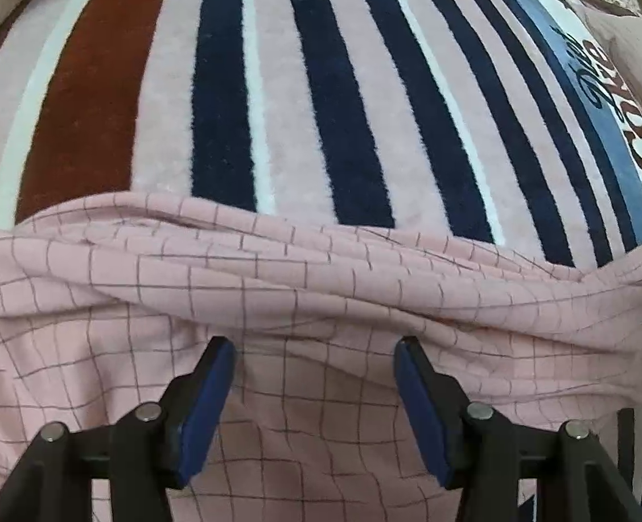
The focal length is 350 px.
Prompt: Tell me how far into the scene the striped blanket near (293,58) sits, measured from the camera. Use cm.
Response: Approximately 20.2 cm

Prompt: Find the depth of the spot at pixel (530,185). Use cm.
Response: Approximately 21.5 cm

Prompt: depth of the pink checked pants near (259,280)
Use cm.
Response: Approximately 12.2 cm

Prompt: Depth estimate for the spot at pixel (331,477), please. Use cm.
Response: Approximately 12.5 cm

Prompt: Find the distance between the spot at pixel (300,485) and the camera. Use cm.
Response: Approximately 12.1 cm

Prompt: The spot at pixel (245,135) — depth, in cm?
Response: Approximately 17.8 cm

Prompt: the spot at pixel (325,242) or the spot at pixel (573,69) nearer to camera
Response: The spot at pixel (325,242)

